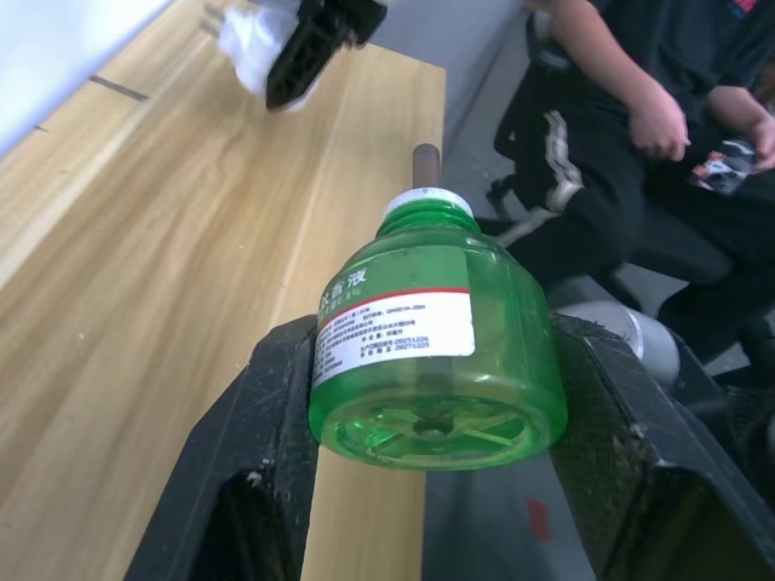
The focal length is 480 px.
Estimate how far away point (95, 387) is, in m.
0.235
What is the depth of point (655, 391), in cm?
6.5
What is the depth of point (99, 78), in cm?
35.7
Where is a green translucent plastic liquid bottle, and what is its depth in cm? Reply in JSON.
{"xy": [437, 378], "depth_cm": 6.6}
